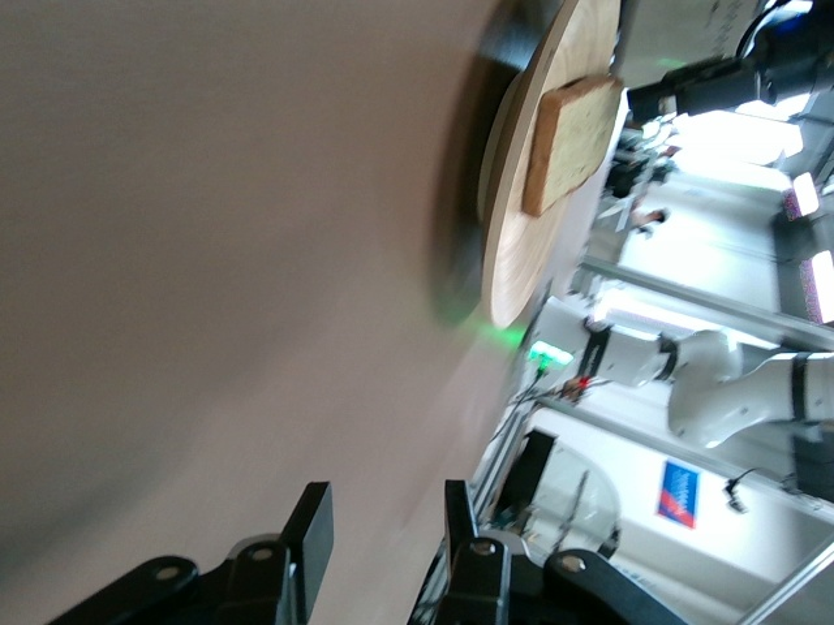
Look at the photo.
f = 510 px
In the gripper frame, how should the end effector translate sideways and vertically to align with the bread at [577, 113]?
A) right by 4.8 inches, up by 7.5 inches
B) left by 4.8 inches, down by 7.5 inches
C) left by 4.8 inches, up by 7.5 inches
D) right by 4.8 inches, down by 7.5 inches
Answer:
A
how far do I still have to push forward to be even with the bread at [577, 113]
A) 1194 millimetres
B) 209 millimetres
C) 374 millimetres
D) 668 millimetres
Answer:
B
